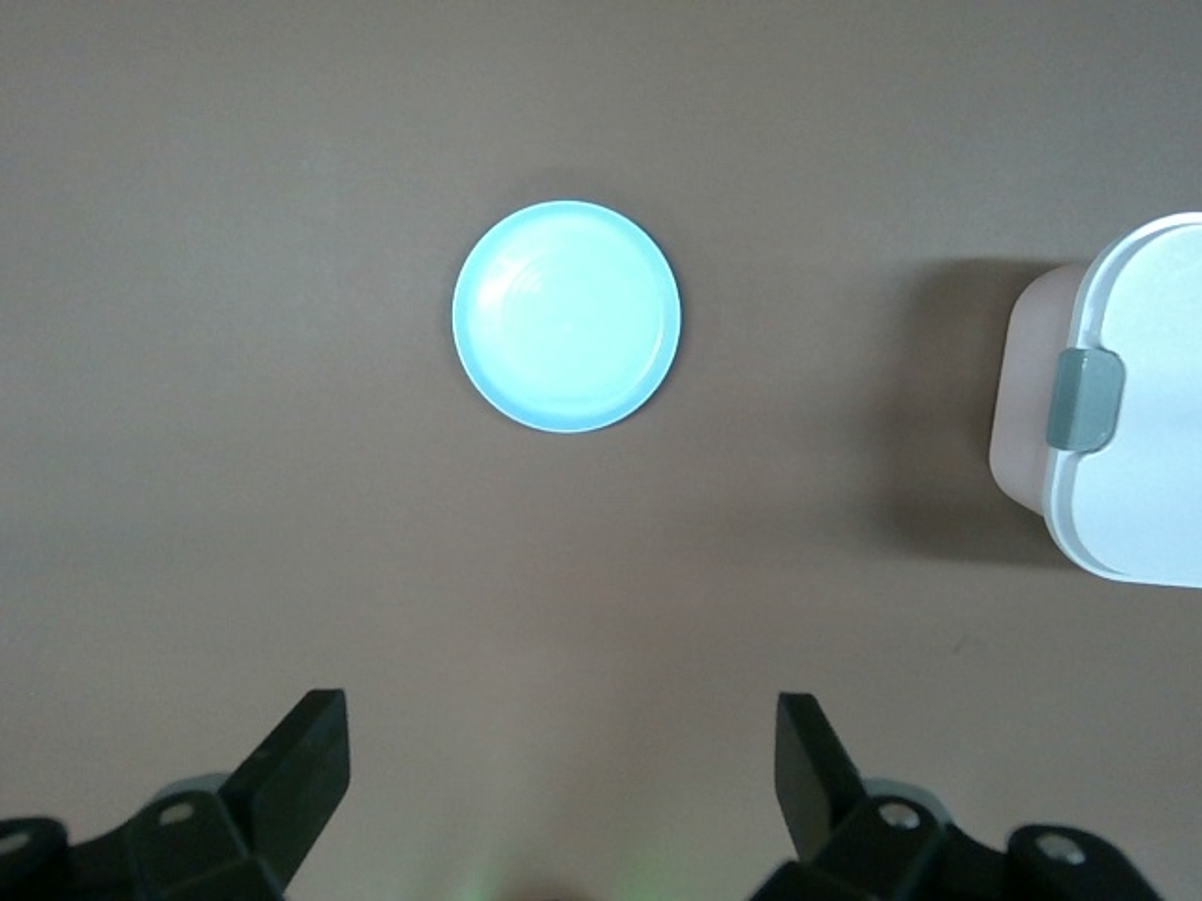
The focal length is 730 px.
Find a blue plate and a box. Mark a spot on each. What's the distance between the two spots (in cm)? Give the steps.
Blue plate: pixel (568, 316), depth ≈ 60.2 cm
Box: pixel (1127, 453), depth ≈ 46.4 cm
Difference across the image ≈ 38.4 cm
Depth difference = 60.2 − 46.4 = 13.8 cm
Total distance = √(difference across the image² + depth difference²) = √(38.4² + 13.8²) = 40.8 cm
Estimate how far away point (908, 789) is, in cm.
68.1
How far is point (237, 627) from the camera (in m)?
0.67
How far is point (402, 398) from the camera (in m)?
0.63
